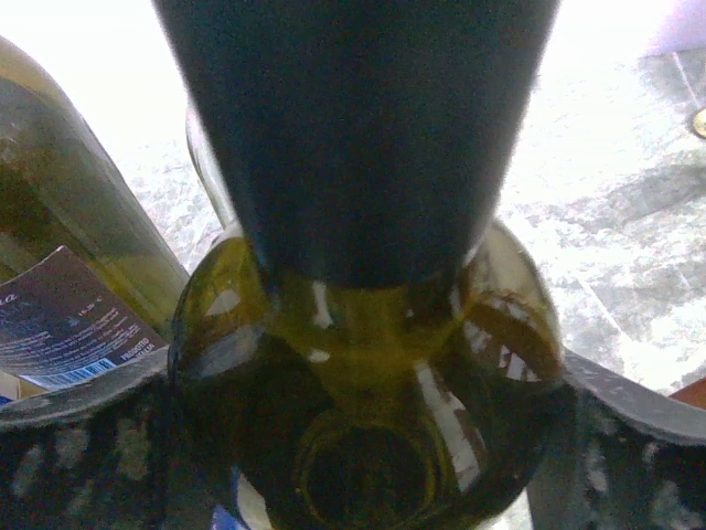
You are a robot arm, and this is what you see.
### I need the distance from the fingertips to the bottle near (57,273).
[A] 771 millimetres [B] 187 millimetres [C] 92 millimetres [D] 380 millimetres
C

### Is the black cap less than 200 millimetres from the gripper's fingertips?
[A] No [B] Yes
B

